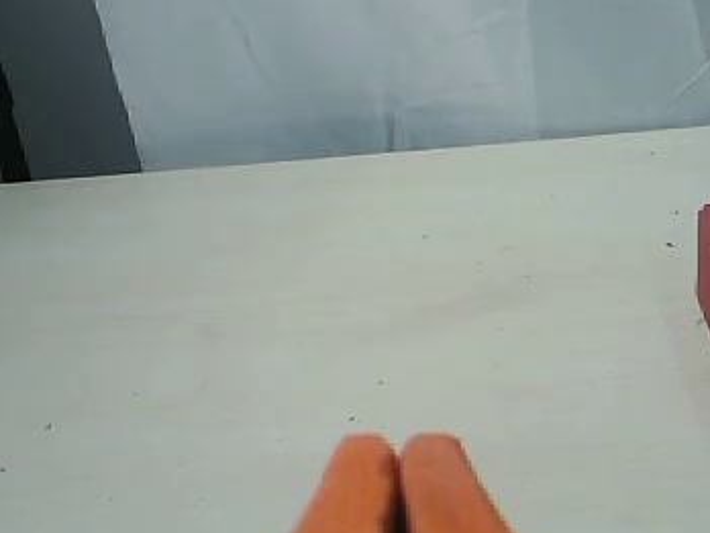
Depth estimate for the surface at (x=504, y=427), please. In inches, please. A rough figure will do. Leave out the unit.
17
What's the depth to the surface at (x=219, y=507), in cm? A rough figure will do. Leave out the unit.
41
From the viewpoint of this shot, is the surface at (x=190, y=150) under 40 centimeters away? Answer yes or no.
no
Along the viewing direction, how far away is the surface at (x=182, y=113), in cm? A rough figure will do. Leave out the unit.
76
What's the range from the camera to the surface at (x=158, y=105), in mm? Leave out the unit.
759
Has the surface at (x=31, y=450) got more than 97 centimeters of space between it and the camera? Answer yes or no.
no
